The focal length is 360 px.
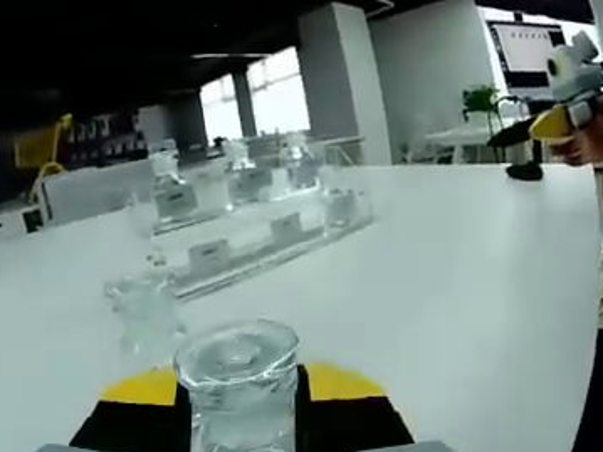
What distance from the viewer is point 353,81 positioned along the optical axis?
431.0 centimetres

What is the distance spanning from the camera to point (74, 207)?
1.012 meters

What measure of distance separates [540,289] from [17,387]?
0.444 meters

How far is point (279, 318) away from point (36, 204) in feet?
8.178

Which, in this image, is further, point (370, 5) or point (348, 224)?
point (370, 5)

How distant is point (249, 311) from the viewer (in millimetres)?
320

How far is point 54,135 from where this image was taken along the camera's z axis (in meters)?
2.084

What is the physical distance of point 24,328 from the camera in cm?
29.3

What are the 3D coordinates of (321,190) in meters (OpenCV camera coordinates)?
(0.030, -0.051, 0.521)

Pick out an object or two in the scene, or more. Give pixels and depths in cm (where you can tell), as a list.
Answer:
- clear reagent bottle (244,432)
- white table (449,289): 30.5 cm

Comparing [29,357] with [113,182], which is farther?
[113,182]

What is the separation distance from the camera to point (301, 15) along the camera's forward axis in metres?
4.495

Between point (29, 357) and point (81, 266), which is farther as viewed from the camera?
point (81, 266)

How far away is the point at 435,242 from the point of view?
0.424 m

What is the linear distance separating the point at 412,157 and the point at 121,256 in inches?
119.96

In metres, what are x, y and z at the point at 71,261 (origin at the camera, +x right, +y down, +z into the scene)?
(-0.409, 0.073, 0.541)

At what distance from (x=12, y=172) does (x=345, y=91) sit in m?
4.651

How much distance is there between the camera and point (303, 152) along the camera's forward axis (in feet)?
1.795
